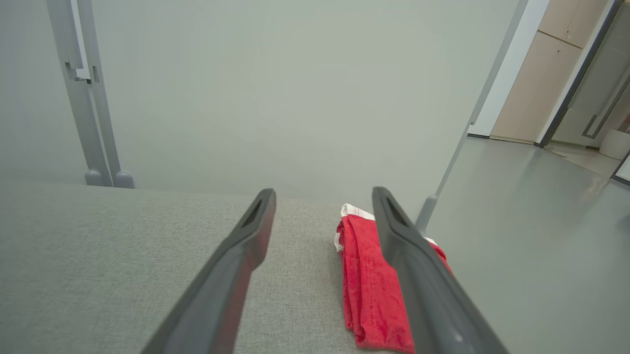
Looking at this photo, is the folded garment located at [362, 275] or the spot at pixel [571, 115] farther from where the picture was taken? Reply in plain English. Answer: Of the pair the folded garment located at [362, 275] and the spot at pixel [571, 115], the one farther out is the spot at pixel [571, 115].
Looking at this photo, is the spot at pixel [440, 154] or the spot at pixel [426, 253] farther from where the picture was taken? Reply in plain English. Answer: Of the pair the spot at pixel [440, 154] and the spot at pixel [426, 253], the one farther out is the spot at pixel [440, 154].
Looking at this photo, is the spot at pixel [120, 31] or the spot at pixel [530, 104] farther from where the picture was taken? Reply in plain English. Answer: Of the pair the spot at pixel [120, 31] and the spot at pixel [530, 104], the one farther out is the spot at pixel [530, 104].
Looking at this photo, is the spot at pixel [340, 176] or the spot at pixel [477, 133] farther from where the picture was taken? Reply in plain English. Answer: Of the pair the spot at pixel [340, 176] and the spot at pixel [477, 133], the one farther out is the spot at pixel [477, 133].
